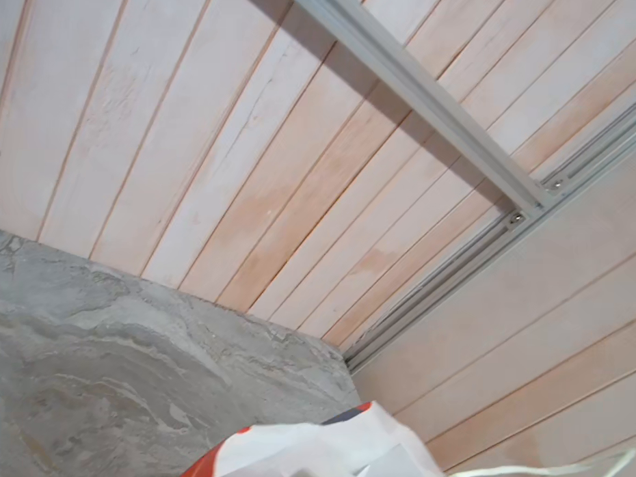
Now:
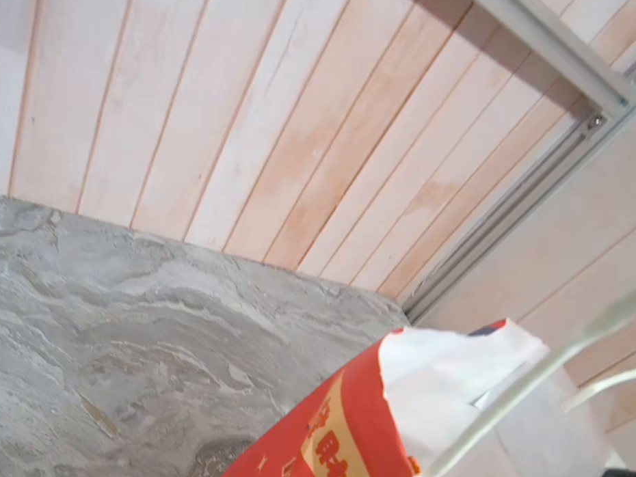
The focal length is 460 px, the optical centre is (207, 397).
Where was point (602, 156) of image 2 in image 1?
[520, 248]
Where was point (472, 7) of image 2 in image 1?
[411, 113]
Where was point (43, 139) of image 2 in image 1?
[8, 171]
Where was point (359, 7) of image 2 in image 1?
[314, 96]
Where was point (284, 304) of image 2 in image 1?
[231, 346]
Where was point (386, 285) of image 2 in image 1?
[330, 334]
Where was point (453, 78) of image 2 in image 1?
[395, 165]
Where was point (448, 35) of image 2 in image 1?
[393, 129]
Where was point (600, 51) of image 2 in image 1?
[520, 161]
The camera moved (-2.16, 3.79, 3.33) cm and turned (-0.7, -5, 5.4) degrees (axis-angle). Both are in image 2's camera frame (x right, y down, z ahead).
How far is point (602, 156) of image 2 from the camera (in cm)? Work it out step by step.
Match in image 1: (520, 248)
Lens distortion: small, but non-square pixels can throw off triangulation
Depth by eye ≈ 64.2 cm
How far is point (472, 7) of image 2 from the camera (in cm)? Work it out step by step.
Match in image 1: (411, 113)
Lens distortion: small, but non-square pixels can throw off triangulation
Depth by eye ≈ 50.8 cm
